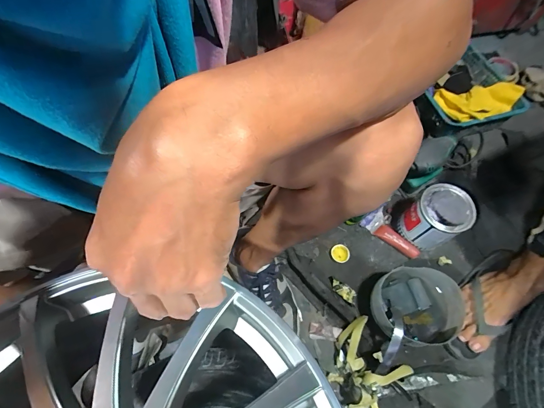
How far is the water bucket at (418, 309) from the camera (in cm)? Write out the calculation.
Edge pixels: (370, 305), (465, 306)
Physical size ≈ 18.8 cm
Size in pixels = √((465 - 370)² + (306 - 305)²) = 95 px
Focal length ≈ 290 px
Depth = focal length · physical size / size in pixels = 290 · 18.8 / 95 = 57.4 cm
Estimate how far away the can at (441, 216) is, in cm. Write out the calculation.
Edge pixels: (464, 190), (413, 245)
Physical size ≈ 16.2 cm
Size in pixels = √((464 - 413)² + (245 - 190)²) = 75 px
Depth = focal length · physical size / size in pixels = 290 · 16.2 / 75 = 62.6 cm
